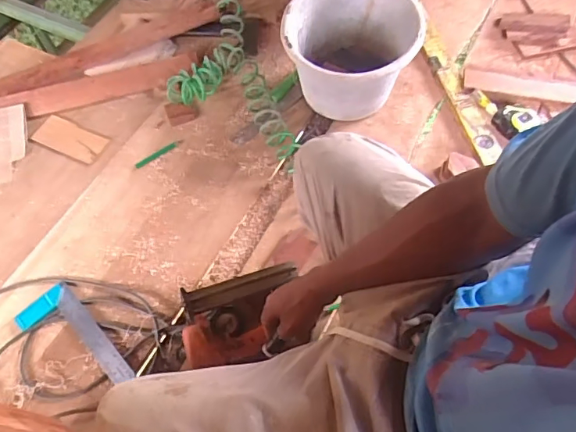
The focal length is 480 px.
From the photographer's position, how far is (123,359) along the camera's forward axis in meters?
0.853

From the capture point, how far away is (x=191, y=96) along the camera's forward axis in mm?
1106

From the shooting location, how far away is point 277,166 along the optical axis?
1036mm

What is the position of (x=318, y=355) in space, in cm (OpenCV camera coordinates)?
(3.4, 15.9, 54.7)

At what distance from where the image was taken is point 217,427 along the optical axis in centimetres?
49.1

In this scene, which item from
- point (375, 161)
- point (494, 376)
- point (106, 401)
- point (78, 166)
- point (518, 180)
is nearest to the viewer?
point (494, 376)

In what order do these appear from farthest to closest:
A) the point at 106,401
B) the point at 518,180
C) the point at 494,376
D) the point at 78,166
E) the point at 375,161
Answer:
the point at 78,166 → the point at 375,161 → the point at 106,401 → the point at 518,180 → the point at 494,376

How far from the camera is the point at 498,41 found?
1.142 meters

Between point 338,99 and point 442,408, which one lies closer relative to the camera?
point 442,408

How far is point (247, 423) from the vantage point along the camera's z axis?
0.490m

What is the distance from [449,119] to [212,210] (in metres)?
0.531

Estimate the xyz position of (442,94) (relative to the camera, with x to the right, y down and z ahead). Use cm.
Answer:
(34.3, -27.1, 109.7)

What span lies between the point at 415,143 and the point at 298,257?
1.187 feet

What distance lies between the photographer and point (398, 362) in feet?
1.625

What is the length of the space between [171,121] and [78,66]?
28.4 cm

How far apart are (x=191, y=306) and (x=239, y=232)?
0.722 feet

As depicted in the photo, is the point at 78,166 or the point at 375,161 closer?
the point at 375,161

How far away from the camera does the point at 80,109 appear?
1.145m

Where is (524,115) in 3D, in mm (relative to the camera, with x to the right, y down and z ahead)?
(466, -199, 981)

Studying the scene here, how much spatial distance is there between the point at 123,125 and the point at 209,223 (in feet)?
1.172

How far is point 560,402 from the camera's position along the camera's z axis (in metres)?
0.252

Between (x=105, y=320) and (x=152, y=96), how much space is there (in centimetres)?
55.7

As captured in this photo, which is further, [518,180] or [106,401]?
[106,401]
